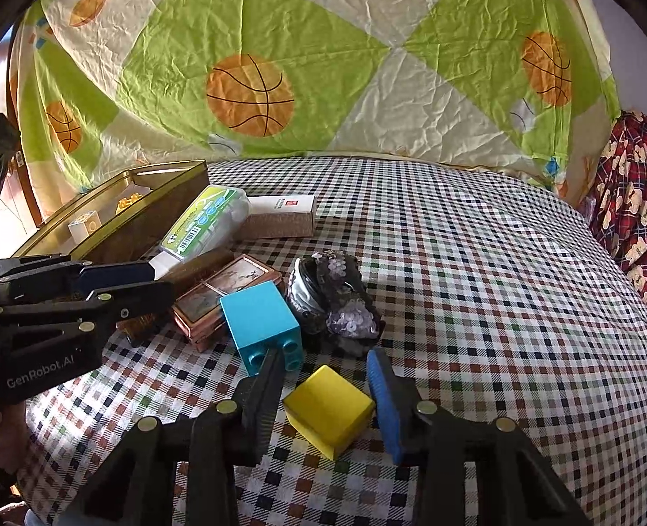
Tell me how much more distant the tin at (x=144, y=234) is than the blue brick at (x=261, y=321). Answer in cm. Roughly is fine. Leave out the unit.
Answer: 11
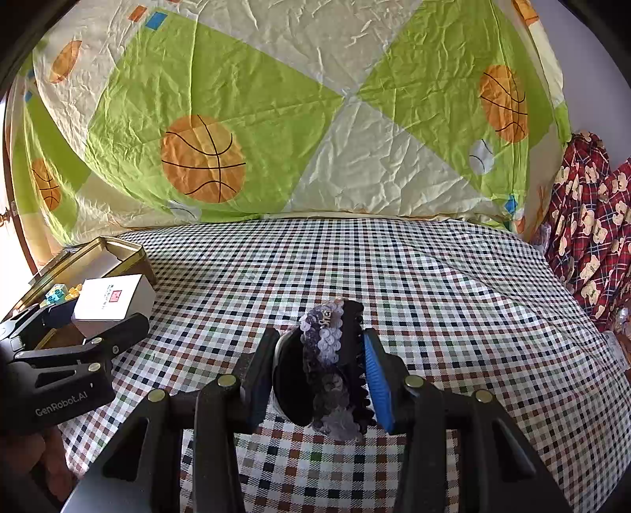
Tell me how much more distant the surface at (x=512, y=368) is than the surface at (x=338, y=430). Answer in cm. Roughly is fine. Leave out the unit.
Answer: 6
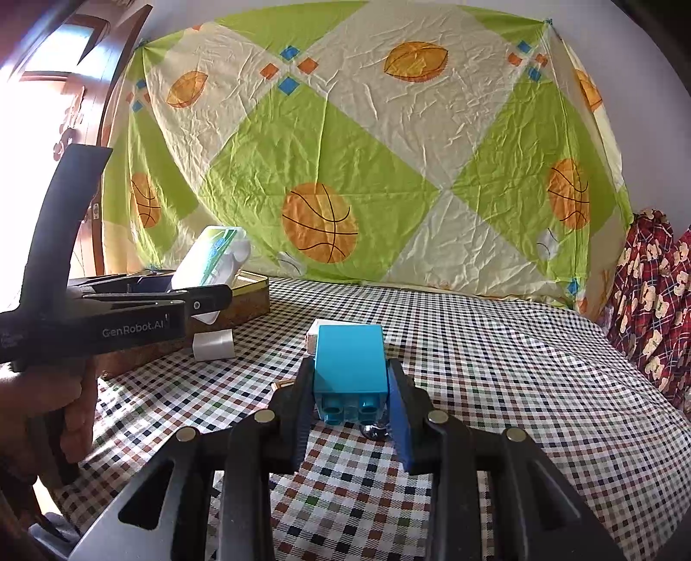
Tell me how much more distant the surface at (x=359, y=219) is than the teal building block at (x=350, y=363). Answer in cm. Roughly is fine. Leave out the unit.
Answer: 38
